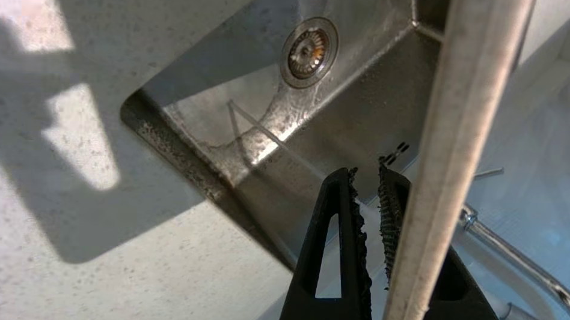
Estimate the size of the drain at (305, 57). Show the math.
True span ≈ 11.3 cm
Endpoints: (290, 84), (327, 19)
Span in pixels = √((327 - 290)² + (84 - 19)²) = 75 px
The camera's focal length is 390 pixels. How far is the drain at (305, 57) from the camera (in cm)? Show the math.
Depth = focal length · true span / span in pixels = 390 · 11.3 / 75 = 58.8 cm
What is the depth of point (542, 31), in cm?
62.5
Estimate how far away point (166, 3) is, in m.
0.210
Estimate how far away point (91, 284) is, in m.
0.297
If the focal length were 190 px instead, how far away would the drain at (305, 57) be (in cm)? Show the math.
Depth = focal length · true span / span in pixels = 190 · 11.3 / 75 = 28.6 cm
